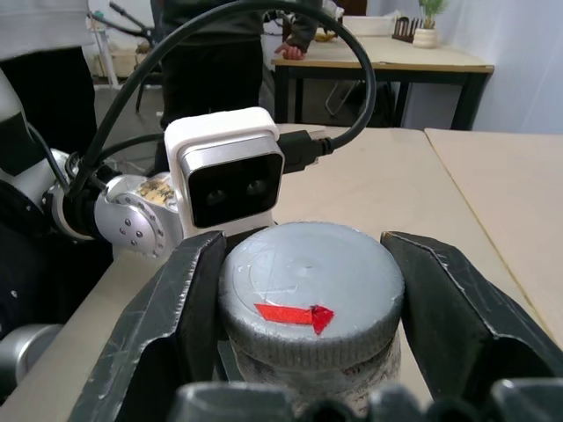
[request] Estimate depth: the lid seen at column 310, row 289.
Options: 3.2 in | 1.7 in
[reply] 3.2 in
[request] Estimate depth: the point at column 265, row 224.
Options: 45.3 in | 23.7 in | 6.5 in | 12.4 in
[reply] 6.5 in
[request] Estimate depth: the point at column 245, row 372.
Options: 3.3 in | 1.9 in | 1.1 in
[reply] 3.3 in
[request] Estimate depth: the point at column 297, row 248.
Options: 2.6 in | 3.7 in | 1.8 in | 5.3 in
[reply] 3.7 in
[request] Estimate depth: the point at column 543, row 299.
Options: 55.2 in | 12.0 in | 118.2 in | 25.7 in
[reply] 12.0 in
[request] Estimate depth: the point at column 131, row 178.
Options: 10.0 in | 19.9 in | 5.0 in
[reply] 10.0 in
